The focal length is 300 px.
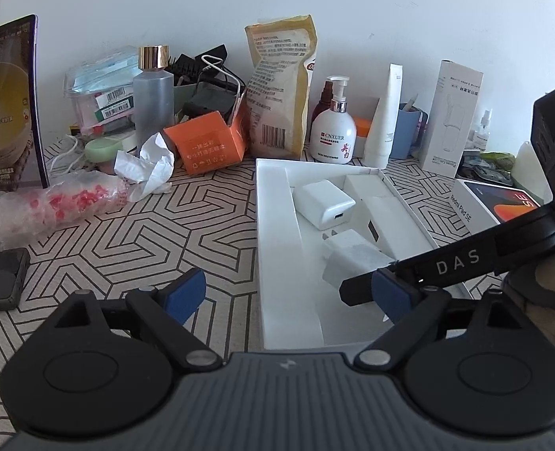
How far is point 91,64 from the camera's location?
0.352 m

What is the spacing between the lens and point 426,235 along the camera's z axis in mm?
277

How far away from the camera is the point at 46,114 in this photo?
0.548m

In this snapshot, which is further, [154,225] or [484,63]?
[484,63]

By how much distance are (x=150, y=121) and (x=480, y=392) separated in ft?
1.324

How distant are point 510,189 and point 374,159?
258 mm

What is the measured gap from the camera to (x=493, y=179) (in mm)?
490

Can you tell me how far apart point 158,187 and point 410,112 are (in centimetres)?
44.9

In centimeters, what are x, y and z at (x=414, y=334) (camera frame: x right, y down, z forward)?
(3.6, 2.9, 6.8)

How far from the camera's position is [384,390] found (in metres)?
0.050

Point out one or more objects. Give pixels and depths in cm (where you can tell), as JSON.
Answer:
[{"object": "tablet", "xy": [2, 105]}, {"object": "orange carton", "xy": [205, 149], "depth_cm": 38.4}, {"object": "snack bag", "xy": [282, 85], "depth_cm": 36.1}, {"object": "Redmi Pad box", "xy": [492, 204], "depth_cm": 33.9}, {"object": "pump bottle", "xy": [334, 129], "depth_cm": 44.9}, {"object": "held charger", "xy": [355, 261]}]

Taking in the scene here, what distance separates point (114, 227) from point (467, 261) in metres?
0.328

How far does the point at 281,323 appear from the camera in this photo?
18.8 cm

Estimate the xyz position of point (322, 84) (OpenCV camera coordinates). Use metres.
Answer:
(0.087, -0.274, 0.526)

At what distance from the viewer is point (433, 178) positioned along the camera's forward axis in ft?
1.603

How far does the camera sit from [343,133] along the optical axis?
17.76 inches

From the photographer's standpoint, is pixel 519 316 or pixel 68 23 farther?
pixel 68 23

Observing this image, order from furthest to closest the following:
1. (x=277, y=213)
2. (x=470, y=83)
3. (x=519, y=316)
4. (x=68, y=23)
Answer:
1. (x=68, y=23)
2. (x=470, y=83)
3. (x=277, y=213)
4. (x=519, y=316)
